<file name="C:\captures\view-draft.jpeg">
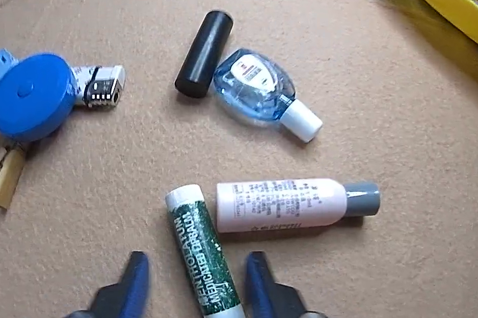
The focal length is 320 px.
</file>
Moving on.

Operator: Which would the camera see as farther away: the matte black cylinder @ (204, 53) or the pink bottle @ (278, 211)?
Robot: matte black cylinder
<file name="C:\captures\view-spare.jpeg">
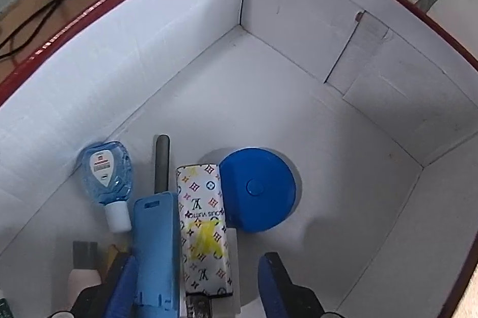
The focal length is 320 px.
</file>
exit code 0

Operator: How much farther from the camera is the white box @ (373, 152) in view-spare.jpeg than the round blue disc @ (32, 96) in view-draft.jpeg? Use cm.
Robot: 6.2
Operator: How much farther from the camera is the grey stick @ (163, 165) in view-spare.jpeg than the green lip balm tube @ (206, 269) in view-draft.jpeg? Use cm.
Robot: 7.9
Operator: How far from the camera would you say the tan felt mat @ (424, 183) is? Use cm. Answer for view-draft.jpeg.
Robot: 13.5
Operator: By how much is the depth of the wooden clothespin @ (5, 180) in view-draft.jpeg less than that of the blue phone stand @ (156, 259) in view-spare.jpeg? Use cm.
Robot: 2.5
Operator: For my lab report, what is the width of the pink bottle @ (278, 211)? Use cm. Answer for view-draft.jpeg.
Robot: 2.0
